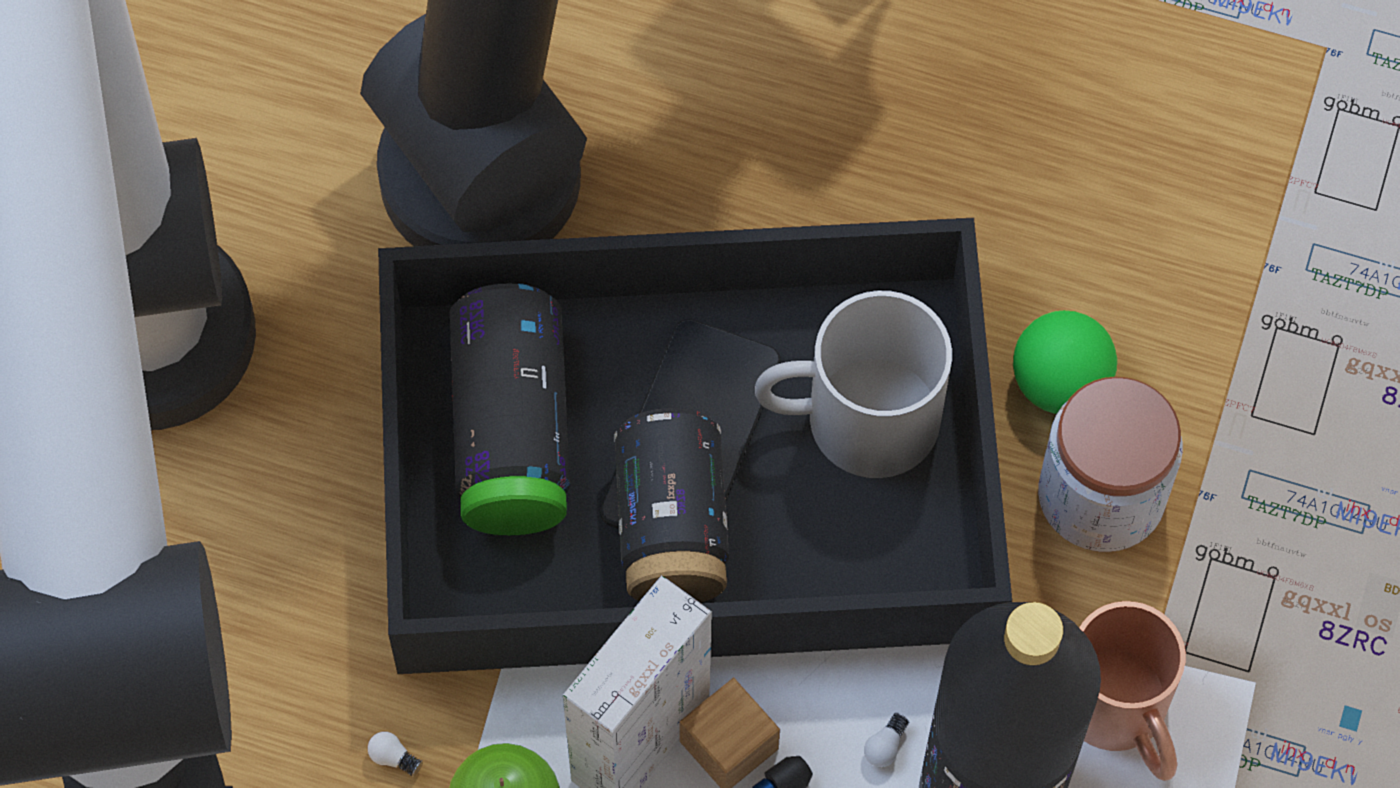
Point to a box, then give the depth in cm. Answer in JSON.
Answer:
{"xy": [638, 690], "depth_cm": 204.6}

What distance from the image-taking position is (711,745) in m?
2.163

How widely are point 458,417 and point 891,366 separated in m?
0.286

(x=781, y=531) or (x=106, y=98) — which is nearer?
(x=106, y=98)

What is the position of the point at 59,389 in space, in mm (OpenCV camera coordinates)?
(-304, -2, 1690)

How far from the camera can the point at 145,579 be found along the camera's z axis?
1.691 metres

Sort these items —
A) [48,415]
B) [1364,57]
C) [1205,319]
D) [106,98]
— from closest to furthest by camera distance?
[48,415] < [106,98] < [1205,319] < [1364,57]

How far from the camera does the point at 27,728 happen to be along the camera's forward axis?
1676 millimetres

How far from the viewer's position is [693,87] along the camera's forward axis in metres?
2.394

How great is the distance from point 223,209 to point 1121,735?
686mm

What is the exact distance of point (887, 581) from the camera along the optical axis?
7.378 ft

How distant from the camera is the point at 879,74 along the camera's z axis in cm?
239.8

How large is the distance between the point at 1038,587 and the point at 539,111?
0.436 meters

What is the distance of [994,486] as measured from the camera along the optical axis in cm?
219.7

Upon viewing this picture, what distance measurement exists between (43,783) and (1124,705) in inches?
26.22

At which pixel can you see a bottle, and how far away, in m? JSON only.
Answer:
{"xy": [1012, 701], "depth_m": 1.943}

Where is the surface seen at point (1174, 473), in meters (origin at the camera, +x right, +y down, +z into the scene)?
(0.292, 0.049, 2.192)

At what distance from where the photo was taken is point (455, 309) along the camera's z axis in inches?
89.09

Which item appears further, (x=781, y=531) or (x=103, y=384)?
(x=781, y=531)
